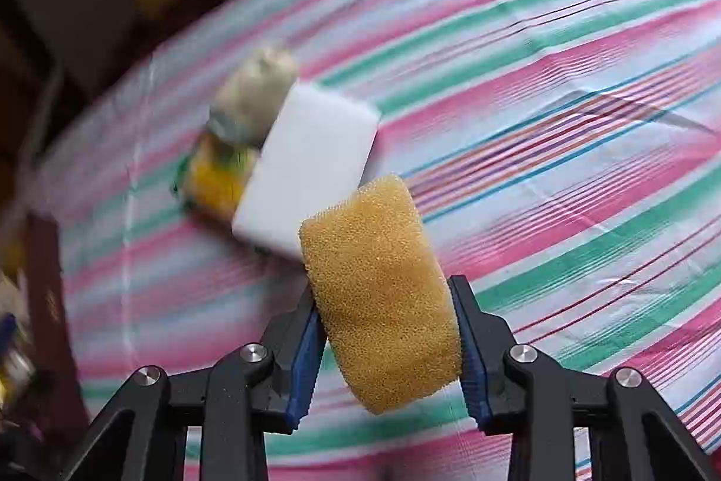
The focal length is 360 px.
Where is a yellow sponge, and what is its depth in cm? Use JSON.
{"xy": [380, 287], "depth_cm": 9.6}
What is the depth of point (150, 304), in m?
0.21
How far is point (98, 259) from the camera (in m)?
0.25
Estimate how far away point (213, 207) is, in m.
0.21
